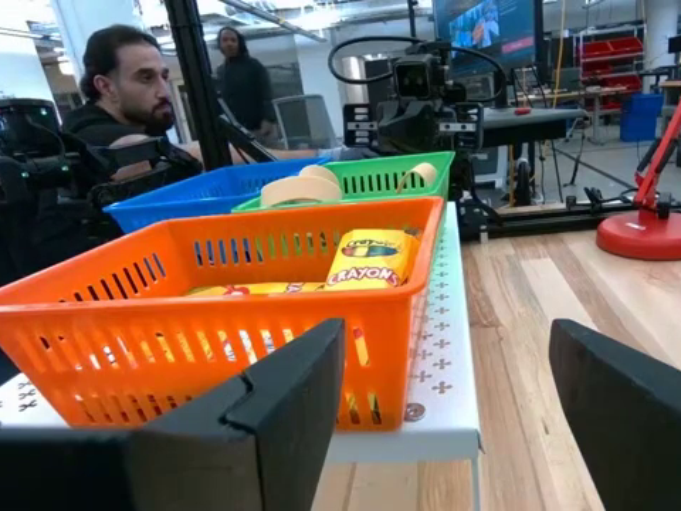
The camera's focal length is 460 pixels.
**Question:** Report fingertip-to-green tray at (368, 176) range. Measure in centimeters.
**Answer:** 27.1 cm

**Question:** does the tool need to go right to center on the orange bin at (122, 347)
Return a boolean.
**Answer:** false

**Question:** For alignment with the orange bin at (122, 347), how much vertical motion in the tool frame does the gripper need? Measure in centimeters.
**Answer:** down: 2.3 cm

**Question:** If the hand keeps moving straight where it points, how far until the fingertips are level with the orange bin at (122, 347)? Measure in centimeters.
**Answer:** 3.2 cm

